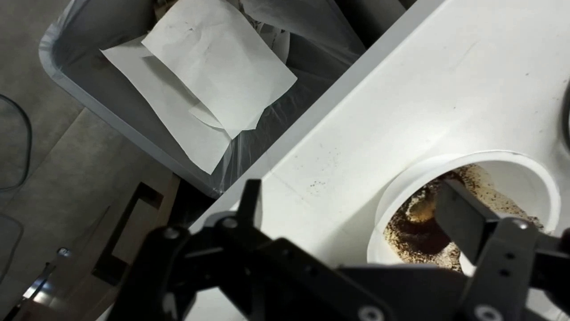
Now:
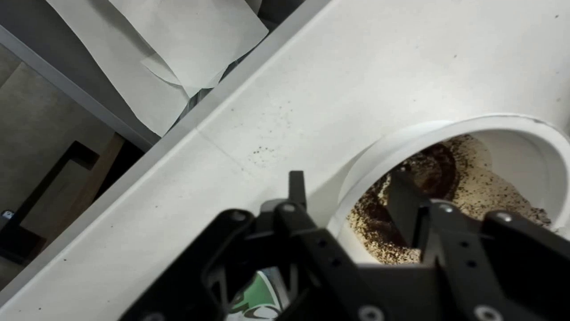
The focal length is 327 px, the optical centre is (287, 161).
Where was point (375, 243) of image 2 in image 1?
[406, 252]
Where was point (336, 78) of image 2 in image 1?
[368, 129]
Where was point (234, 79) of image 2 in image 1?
[295, 135]
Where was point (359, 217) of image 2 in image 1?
[392, 231]
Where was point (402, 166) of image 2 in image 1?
[423, 190]
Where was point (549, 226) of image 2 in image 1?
[543, 230]
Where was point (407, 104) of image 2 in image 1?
[422, 144]
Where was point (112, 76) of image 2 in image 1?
[169, 126]
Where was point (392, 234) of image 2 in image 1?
[419, 244]
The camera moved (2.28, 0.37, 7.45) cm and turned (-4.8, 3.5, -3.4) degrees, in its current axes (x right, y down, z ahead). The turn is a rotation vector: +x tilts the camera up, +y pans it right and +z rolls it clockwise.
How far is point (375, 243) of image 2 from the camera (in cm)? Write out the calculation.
In image 1: (406, 252)
Lens distortion: small
Corrected for the turn = (406, 252) rotated by (4.8, -3.5, 3.4) degrees = (377, 228)
Parallax in y = 228 - 243 = -15 px
Pixels from centre = 228 - 161 = 67 px
Depth = (focal length * move down - pixels from centre * move ahead) / parallax = (327 * 0.37 - 67 * 7.45) / (-15) = (120.99 - 499.15) / (-15) = -378.16 / (-15) = 25.2 cm
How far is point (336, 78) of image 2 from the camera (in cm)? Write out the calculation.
In image 1: (368, 129)
Lens distortion: small
Corrected for the turn = (368, 129) rotated by (4.8, -3.5, 3.4) degrees = (350, 106)
Parallax in y = 106 - 78 = 28 px
Pixels from centre = 106 - 161 = -55 px
Depth = (focal length * move down - pixels from centre * move ahead) / parallax = (327 * 0.37 - (-55) * 7.45) / 28 = (120.99 - (-409.75)) / 28 = 530.74 / 28 = 19.0 cm
